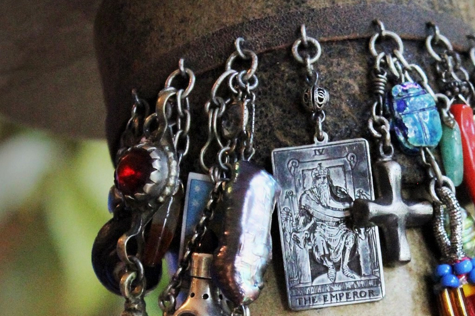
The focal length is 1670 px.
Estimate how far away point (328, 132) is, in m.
0.257
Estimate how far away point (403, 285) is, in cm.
26.0
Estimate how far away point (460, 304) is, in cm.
25.8
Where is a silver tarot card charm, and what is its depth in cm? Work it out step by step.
Location: (326, 224)
Opposite edges: (318, 144), (336, 305)
Size in pixels = sqrt((336 - 318)^2 + (305 - 144)^2) = 162 px
True size: about 2.5 cm
Distance from the camera = focal length * true size / size in pixels = 1670 * 2.5 / 162 = 25.8 cm
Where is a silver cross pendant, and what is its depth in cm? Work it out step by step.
Location: (391, 211)
Opposite edges: (380, 158), (402, 264)
Size in pixels = sqrt((402 - 380)^2 + (264 - 158)^2) = 108 px
True size: about 1.7 cm
Distance from the camera = focal length * true size / size in pixels = 1670 * 1.7 / 108 = 26.3 cm
